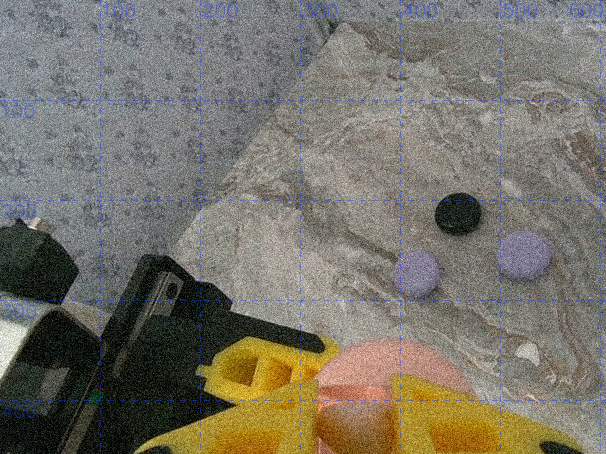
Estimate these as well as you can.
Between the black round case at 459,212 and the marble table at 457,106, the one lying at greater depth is the marble table.
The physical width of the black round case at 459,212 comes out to 4.8 centimeters.
